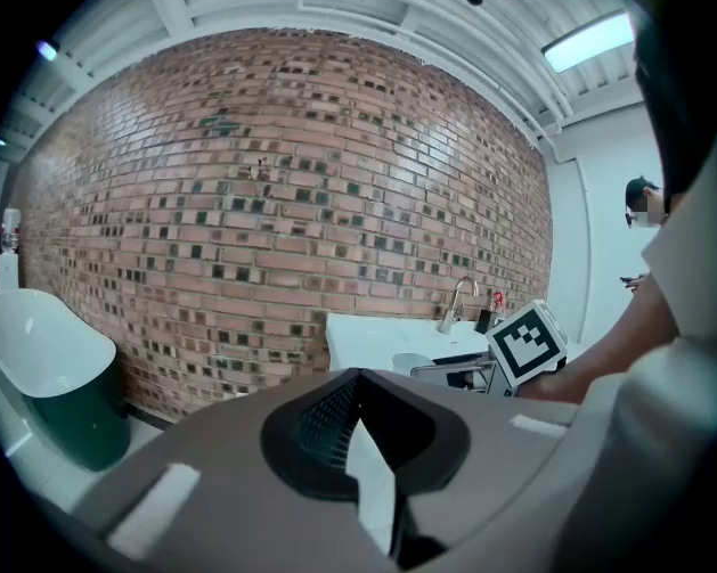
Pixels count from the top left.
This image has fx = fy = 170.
Prompt: is point (480, 196) more distant from the lens than the cup at (414, 362)
Response: yes

Prompt: is point (197, 253) more distant from the lens than point (487, 147)
Response: no

Prompt: Camera distance of point (328, 255)? (Unit: cm)
Response: Roughly 59.6 centimetres from the viewpoint.

Prompt: Find the depth of point (365, 201). (Unit: cm)
Response: Approximately 60.1 centimetres.

Prompt: Not the pixel distance, the real one: how far is point (328, 255) from the cup at (414, 362)? (Unit: cm)
Response: Around 44.8 centimetres.

Prompt: I want to know how far point (381, 183) is from the camera. (Unit: cm)
Response: I'd say 60.6 centimetres.

Prompt: does the camera sit more than 110 centimetres from point (253, 311)
Response: no

